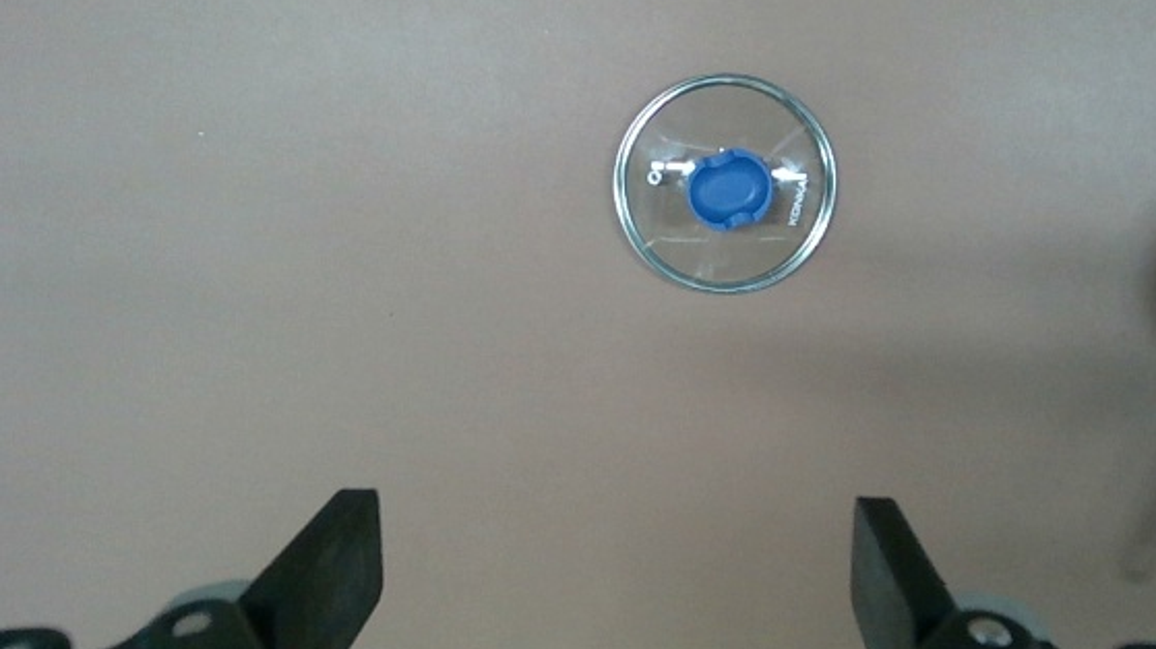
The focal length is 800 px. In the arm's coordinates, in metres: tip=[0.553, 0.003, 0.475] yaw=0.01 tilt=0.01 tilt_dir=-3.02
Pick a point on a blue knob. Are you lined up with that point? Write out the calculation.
Blue knob: pixel (728, 180)
Going straight down, the gripper lands at: (663, 265)
Error right in the image ≈ 0.049 m
Error up in the image ≈ 0.067 m
Image right, in the arm's axes = (cos(yaw), sin(yaw)) = (cos(0.01), sin(0.01)) = (1.000, 0.010)
Image up, in the arm's axes = (-sin(yaw), cos(yaw)) = (-0.010, 1.000)
Move = error right · image right + error up · image up = 0.049 · (1.000, 0.010) + 0.067 · (-0.010, 1.000) = (0.048, 0.067) m
Goal = tip + move = (0.553, 0.003) + (0.048, 0.067) = (0.601, 0.070) m
Length of the move = √(0.048² + 0.067²) = 0.082 m
Lined up (within 0.02 m)? 0.082 ≥ 0.02, so no
